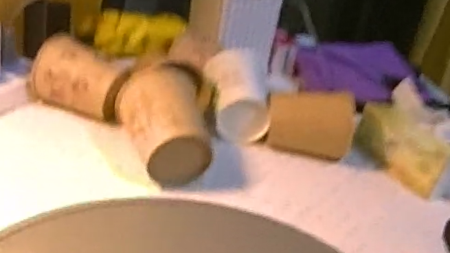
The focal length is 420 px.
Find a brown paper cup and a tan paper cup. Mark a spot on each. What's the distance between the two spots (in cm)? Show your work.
Brown paper cup: at (311, 123), depth ≈ 37.4 cm
Tan paper cup: at (71, 76), depth ≈ 37.9 cm
Offset in the image plane ≈ 22.7 cm
Depth offset = 37.9 − 37.4 = 0.5 cm
Straight-line distance = √(offset in the image plane² + depth offset²) = √(22.7² + 0.5²) = 22.7 cm
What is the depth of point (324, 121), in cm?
37.1
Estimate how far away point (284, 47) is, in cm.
55.7
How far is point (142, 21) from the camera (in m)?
0.480
